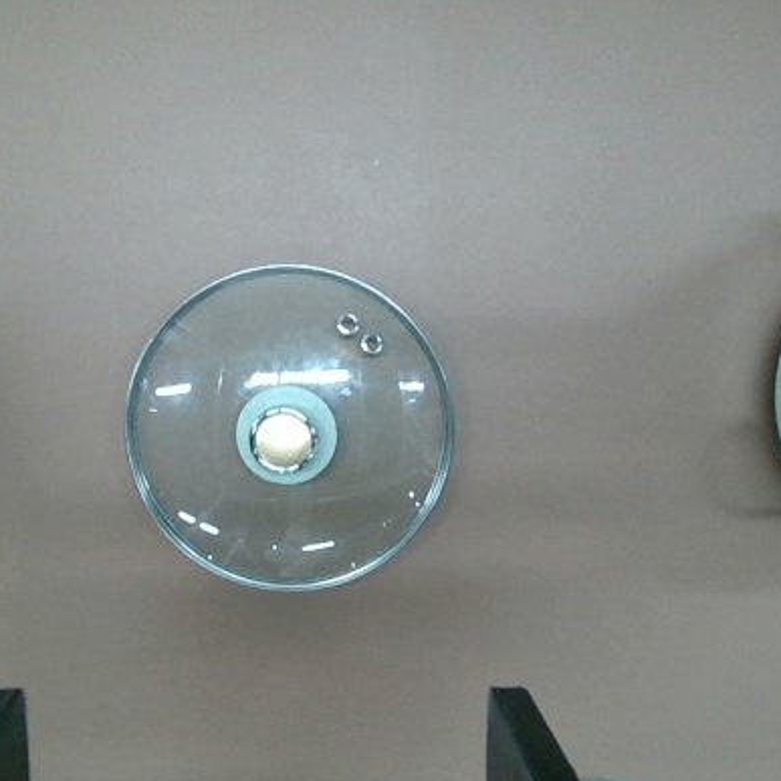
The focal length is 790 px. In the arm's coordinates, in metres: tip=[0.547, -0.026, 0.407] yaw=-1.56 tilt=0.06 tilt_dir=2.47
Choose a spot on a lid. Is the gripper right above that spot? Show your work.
Lid: pixel (289, 426)
Spot straight below the gripper: (317, 425)
Gap right in the picture ~ -0.019 m
Gap up in the picture ~ 0.001 m
Picture right, in the arm's axes = (cos(yaw), sin(yaw)) = (cos(-1.56), sin(-1.56)) = (0.011, -1.000)
Picture up, in the arm's axes = (-sin(yaw), cos(yaw)) = (1.000, 0.011)
Move = gap right * picture right + gap up * picture up = -0.019 * (0.011, -1.000) + 0.001 * (1.000, 0.011) = (0.001, 0.019) m
Goal = tip + move = (0.547, -0.026) + (0.001, 0.019) = (0.548, -0.007) m
Length of the move = sqrt(0.001**2 + 0.019**2) = 0.019 m
Lined up (within 0.02 m)? 0.019 < 0.02, so yes
